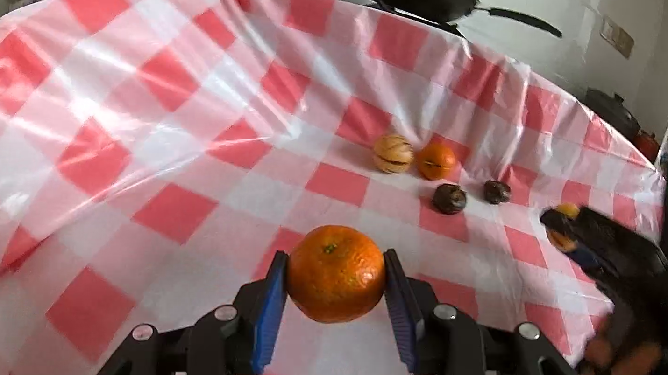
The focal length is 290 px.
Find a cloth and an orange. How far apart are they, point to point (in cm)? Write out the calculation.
Cloth: at (152, 141), depth ≈ 21.8 cm
Orange: at (337, 267), depth ≈ 10.0 cm
Gap in the image plane ≈ 18.1 cm
Depth gap = 21.8 - 10.0 = 11.8 cm
Total distance = √(gap in the image plane² + depth gap²) = √(18.1² + 11.8²) = 21.6 cm
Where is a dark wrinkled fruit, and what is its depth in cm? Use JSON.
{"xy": [451, 199], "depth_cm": 28.5}
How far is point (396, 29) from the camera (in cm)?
28.4
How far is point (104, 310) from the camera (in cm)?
12.2
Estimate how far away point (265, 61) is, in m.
0.322
